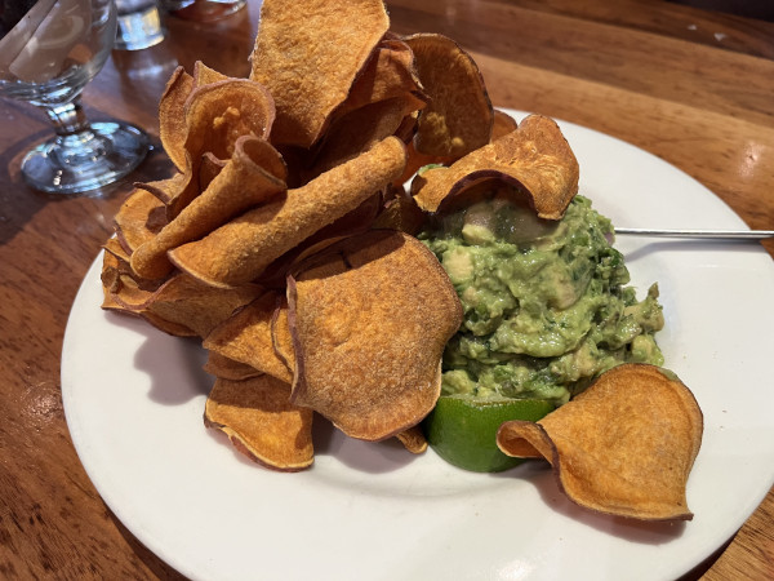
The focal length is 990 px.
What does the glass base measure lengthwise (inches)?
2.9 inches
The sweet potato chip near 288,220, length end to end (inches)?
3.1 inches
